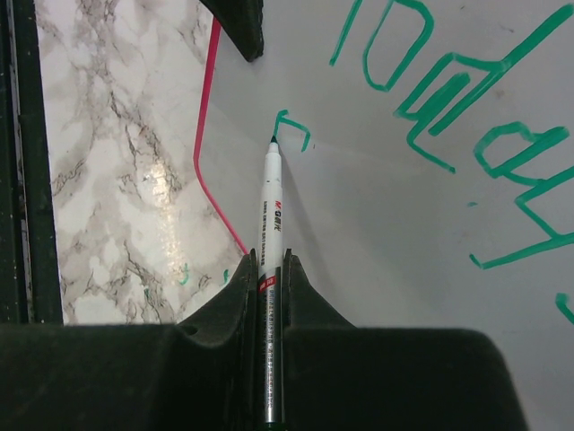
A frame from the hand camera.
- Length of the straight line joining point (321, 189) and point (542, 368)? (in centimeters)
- Approximately 11.0 cm.
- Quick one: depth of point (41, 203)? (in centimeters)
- Somewhere near 32.3 cm.
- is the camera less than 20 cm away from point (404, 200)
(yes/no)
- Yes.
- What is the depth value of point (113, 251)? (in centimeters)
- Roughly 30.8 cm.
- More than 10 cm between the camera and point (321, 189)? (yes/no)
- Yes.
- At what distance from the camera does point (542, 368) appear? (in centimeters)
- 11.6 cm, roughly.
